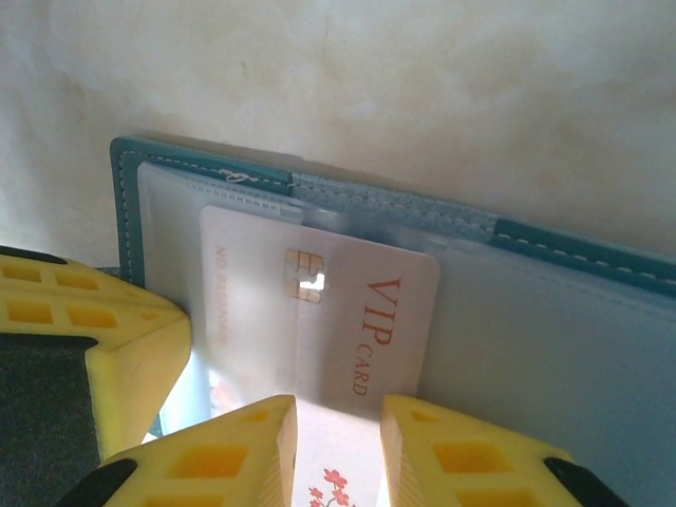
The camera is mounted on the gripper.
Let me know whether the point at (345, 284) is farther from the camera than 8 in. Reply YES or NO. NO
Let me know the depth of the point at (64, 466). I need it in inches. Maybe 3.2 in.
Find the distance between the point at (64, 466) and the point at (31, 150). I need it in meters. Around 0.105 m.
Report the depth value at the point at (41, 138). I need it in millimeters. Roughly 131 mm from the viewpoint.
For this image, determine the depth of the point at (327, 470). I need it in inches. That's 4.3 in.
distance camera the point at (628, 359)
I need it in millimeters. 70 mm from the camera.
